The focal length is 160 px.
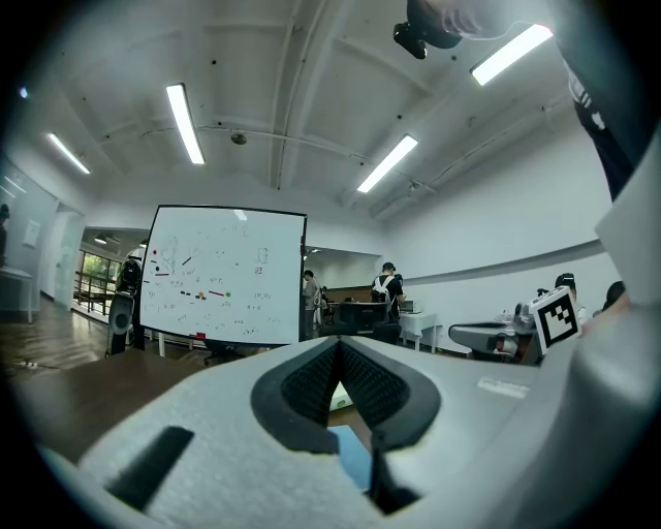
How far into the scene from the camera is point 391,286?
222.2cm

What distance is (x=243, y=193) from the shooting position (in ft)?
9.26

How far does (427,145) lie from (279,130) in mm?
2280

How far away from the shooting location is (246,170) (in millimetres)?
2755

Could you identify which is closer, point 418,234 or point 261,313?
point 261,313

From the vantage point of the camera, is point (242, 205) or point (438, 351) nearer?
point (438, 351)

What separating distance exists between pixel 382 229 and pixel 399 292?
220.8cm

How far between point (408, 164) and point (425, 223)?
1188 mm

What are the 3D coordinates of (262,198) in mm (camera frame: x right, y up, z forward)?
(-1500, 1336, 2973)

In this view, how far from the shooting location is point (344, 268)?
5957 millimetres

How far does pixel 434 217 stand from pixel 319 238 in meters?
2.36

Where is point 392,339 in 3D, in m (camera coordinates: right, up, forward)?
(0.370, -0.487, 0.891)

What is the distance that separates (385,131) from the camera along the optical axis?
1.88 meters

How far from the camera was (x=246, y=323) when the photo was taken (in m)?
0.84

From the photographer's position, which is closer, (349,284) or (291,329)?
(291,329)

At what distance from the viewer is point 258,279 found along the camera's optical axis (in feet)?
2.99

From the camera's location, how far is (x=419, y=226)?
2959 millimetres
